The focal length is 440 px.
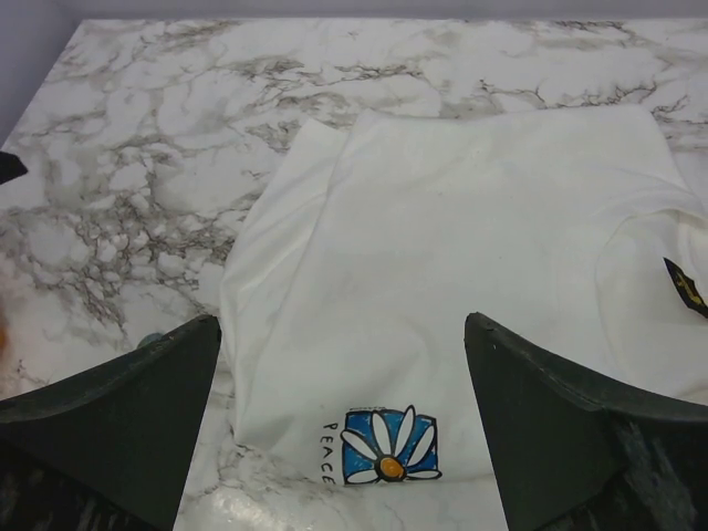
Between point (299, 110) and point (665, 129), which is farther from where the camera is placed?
point (299, 110)

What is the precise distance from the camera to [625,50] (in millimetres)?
390

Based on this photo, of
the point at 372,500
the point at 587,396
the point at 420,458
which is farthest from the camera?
the point at 372,500

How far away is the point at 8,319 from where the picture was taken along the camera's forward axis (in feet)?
1.613

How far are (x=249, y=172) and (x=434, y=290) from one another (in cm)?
25.3

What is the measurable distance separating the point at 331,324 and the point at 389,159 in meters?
0.147

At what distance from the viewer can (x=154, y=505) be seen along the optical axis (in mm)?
102

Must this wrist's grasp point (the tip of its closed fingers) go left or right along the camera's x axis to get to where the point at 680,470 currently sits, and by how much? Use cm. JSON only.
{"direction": "right", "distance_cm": 4.6}

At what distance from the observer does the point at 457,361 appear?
0.993 feet

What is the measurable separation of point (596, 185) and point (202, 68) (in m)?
0.481

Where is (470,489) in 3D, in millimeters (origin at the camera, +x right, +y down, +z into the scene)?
(80, 156, 303)

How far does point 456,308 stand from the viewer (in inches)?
12.42

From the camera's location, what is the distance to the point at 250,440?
12.69 inches

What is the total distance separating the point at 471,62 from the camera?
0.434m

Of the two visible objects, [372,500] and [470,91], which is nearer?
[372,500]

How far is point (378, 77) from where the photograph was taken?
1.511 ft

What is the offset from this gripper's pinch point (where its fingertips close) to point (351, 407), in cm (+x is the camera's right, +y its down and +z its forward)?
(0.2, 8.1, 16.4)

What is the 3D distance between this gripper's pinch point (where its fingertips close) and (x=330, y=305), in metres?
0.187

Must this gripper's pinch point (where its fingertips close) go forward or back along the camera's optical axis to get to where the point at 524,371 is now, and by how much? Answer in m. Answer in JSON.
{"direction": "back", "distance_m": 0.054}

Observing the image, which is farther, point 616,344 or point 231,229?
point 231,229

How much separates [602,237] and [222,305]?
1.000 feet

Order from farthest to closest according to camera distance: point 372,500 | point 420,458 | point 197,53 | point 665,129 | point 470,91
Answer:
point 197,53 > point 470,91 > point 665,129 > point 372,500 > point 420,458

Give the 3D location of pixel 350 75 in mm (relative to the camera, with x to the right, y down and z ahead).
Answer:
(-7, -210, 474)

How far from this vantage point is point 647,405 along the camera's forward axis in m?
0.070

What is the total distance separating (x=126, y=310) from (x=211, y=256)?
0.351 feet

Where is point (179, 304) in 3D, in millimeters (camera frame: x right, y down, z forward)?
(-176, 37, 429)

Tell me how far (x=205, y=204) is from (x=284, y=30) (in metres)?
0.246
